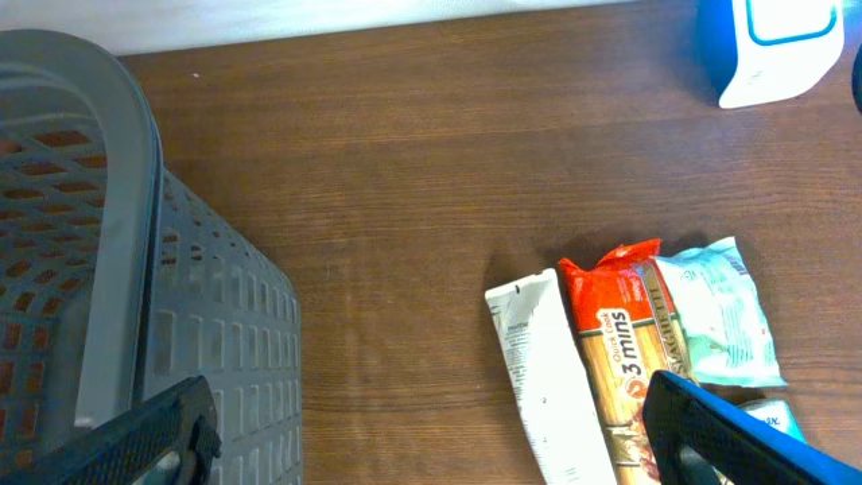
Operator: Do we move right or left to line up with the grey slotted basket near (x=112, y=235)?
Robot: left
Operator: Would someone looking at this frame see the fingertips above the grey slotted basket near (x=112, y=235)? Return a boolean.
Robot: false
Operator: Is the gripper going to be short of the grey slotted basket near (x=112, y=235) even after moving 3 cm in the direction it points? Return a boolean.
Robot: true
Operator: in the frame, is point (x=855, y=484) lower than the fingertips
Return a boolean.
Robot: true
